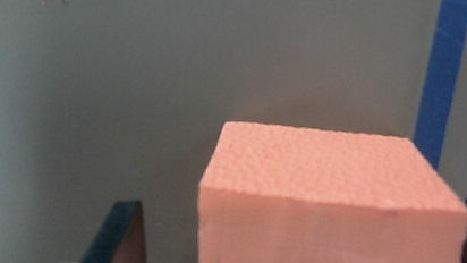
Input: distance left right from fingers to the orange block at (333, 230)?
Output: The horizontal offset in the image from the tool tip to the orange block at (333, 230) is 0.5 centimetres to the right.
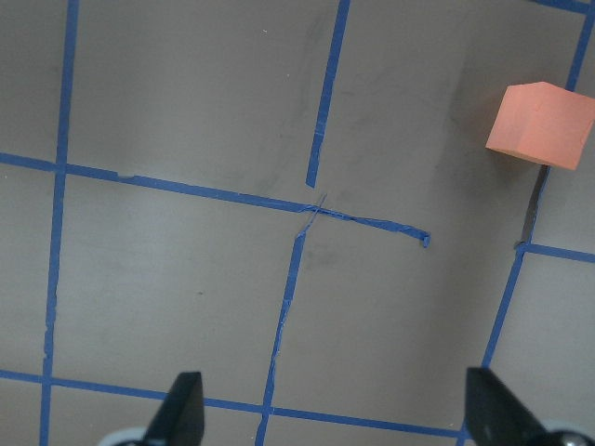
Input: distance left right from fingers to the orange block at (544, 121)?
Output: The horizontal offset in the image from the tool tip to the orange block at (544, 121) is 20.0 centimetres to the right.
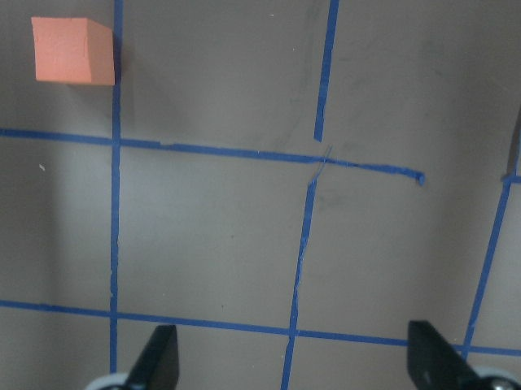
Input: distance left right from fingers to the orange block at (73, 46)?
Output: The horizontal offset in the image from the tool tip to the orange block at (73, 46) is 20.6 centimetres to the left.
